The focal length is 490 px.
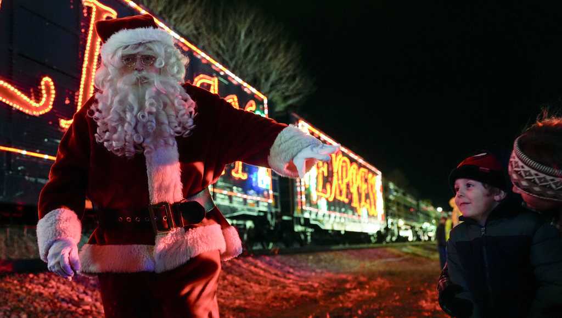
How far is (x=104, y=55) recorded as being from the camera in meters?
2.69

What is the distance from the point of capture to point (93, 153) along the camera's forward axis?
2484 millimetres

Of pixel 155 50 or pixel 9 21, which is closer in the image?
pixel 155 50

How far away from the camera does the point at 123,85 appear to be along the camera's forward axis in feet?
8.47

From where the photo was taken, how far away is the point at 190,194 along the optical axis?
2469 millimetres

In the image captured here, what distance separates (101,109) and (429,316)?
15.0 feet

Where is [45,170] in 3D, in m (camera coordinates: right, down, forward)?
(-3.09, 0.15, 6.41)

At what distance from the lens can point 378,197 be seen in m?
31.6

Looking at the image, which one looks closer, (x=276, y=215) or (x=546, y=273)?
(x=546, y=273)

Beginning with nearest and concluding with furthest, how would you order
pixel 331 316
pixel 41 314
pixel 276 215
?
pixel 41 314, pixel 331 316, pixel 276 215

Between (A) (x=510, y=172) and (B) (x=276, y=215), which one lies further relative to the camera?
(B) (x=276, y=215)

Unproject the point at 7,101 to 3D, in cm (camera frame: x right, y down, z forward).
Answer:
(-332, -70, 594)

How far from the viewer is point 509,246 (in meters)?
2.48

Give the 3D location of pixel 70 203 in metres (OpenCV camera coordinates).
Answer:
(-1.06, 0.22, 2.47)

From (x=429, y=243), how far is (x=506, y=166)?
40573 millimetres

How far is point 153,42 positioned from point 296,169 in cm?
106

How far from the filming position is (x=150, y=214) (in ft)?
7.62

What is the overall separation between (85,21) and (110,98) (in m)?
5.41

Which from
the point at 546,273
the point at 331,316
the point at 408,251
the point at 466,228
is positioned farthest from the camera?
the point at 408,251

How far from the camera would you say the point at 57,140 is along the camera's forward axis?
670 cm

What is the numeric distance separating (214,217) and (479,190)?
1483mm

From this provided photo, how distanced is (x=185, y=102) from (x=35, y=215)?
628 cm

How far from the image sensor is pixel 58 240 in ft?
7.54
